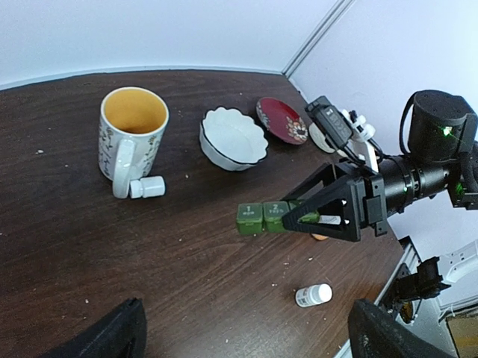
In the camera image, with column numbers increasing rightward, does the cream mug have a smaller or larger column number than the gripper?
Smaller
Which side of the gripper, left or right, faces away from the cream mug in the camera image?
Right
